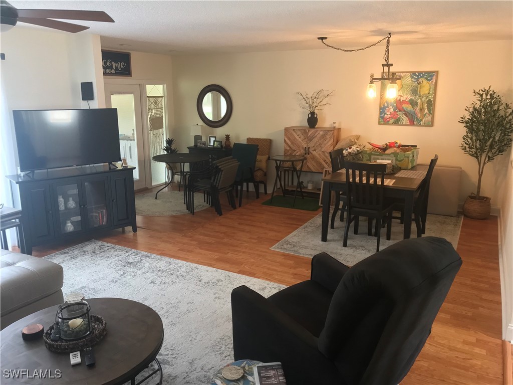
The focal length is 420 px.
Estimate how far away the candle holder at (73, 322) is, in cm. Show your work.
Edges: (73, 302), (73, 340)
Real span: about 20.8 cm
Span in pixels = 340 - 302 = 38 px
Depth = focal length * real span / span in pixels = 420 * 20.8 / 38 = 229.9 cm
